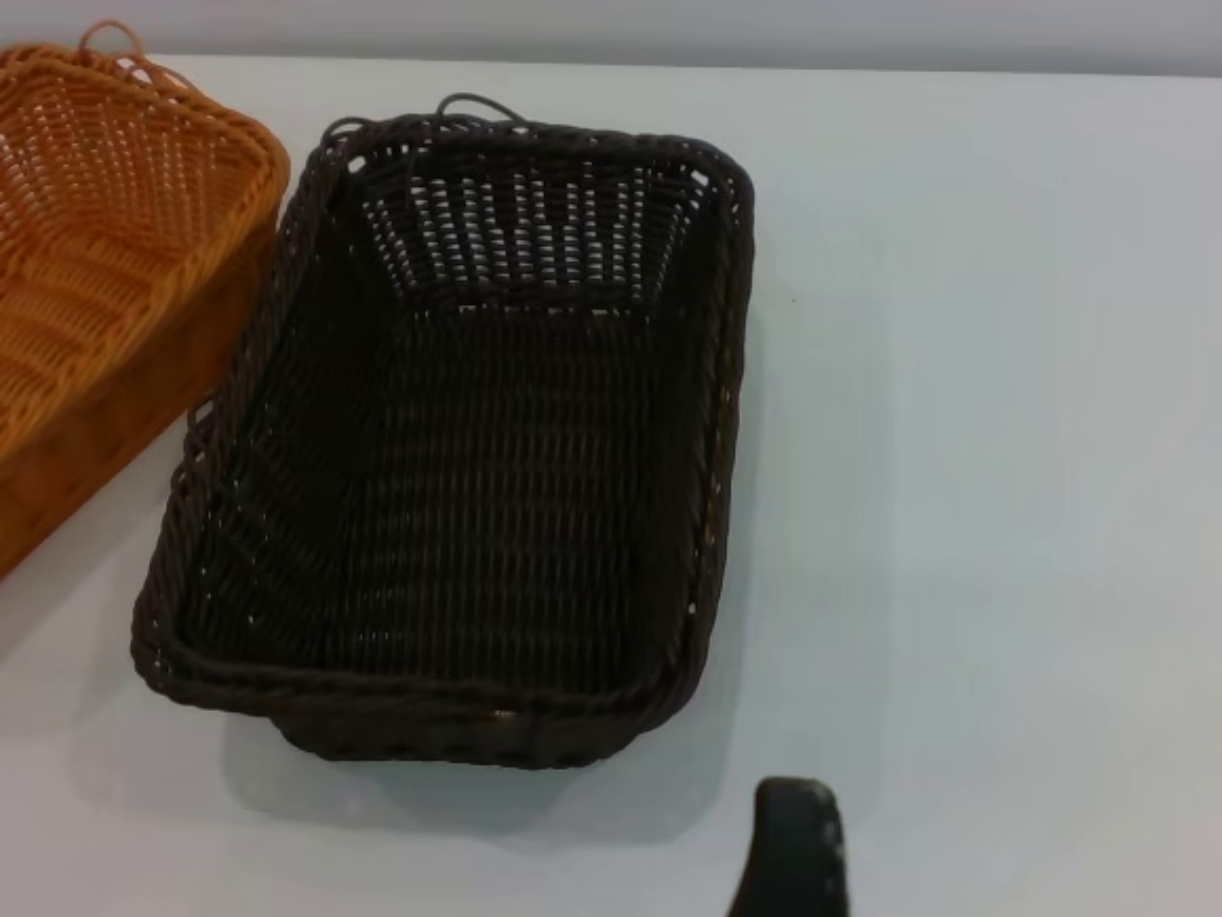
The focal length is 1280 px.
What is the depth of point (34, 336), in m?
0.654
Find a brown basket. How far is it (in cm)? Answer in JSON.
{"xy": [443, 542], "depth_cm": 56.6}
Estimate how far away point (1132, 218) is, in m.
0.669
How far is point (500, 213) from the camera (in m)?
0.614
